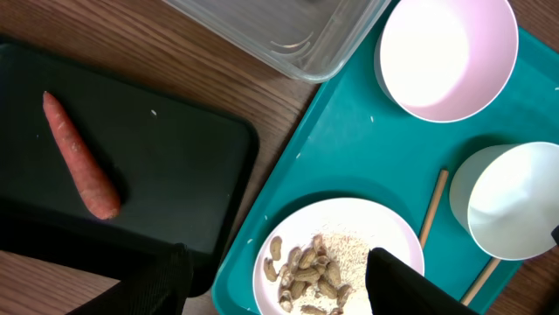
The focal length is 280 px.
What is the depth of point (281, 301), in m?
0.32
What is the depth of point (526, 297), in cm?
35.1
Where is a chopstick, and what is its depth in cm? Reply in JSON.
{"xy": [443, 175], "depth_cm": 30.2}
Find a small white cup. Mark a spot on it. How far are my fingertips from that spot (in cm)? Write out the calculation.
Where the fingertips would meet: at (277, 259), depth: about 9.5 cm
Small white cup: at (505, 180), depth: about 31.0 cm
Forward = object depth - fingertip depth = 31.0 - 9.5 = 21.5 cm
Right of the fingertips: about 24.9 cm
Down from the fingertips: about -0.9 cm
Total distance = sqrt(forward^2 + right^2 + down^2) = sqrt(21.5^2 + 24.9^2 + (-0.9)^2) = 32.9 cm
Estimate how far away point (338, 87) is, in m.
0.28
